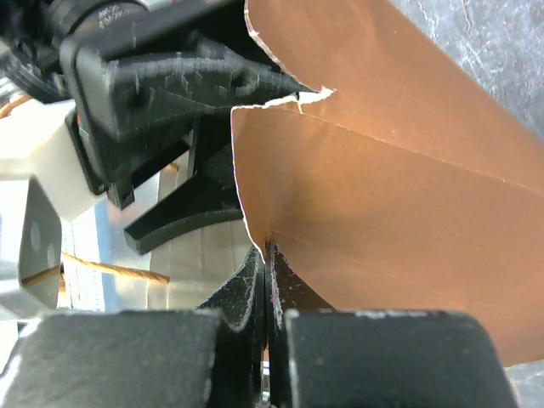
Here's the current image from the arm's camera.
Relative to the camera, the surface at 133,235 sits at a depth of 15.8 centimetres.
Measured from the camera, the closer of the surface at 60,174 and the surface at 503,13 is the surface at 60,174.
The distance from the camera to the surface at 286,239 is 14.7 centimetres.
The depth of the surface at 127,178 is 15.0 centimetres.
In this image, the depth of the surface at 150,217 is roughly 16.6 centimetres.
In this image, the depth of the surface at 295,226 is roughly 14.4 centimetres.
Taking depth into account, the surface at 503,13 and the surface at 60,174 are 41.3 centimetres apart.
